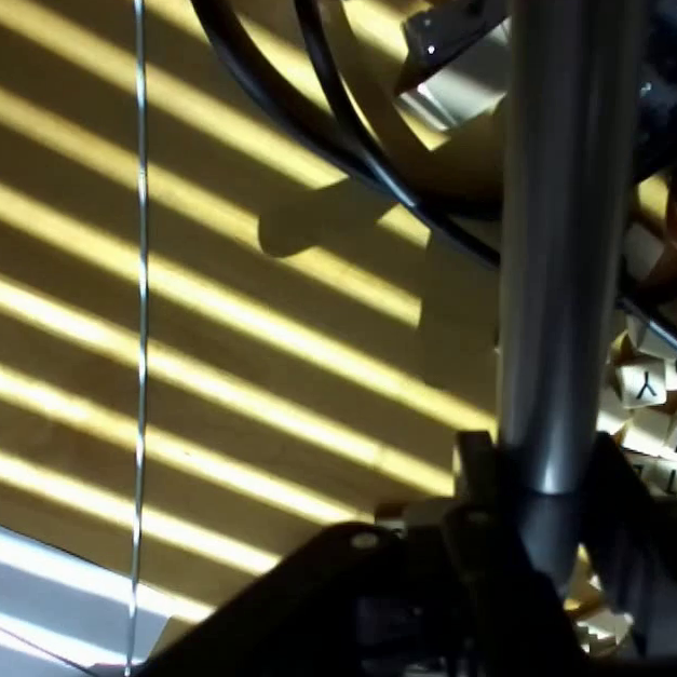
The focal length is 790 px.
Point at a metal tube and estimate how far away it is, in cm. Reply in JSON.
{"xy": [576, 30], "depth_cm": 10.2}
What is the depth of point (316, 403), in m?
0.303
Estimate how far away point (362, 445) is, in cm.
31.1
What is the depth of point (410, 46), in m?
0.277
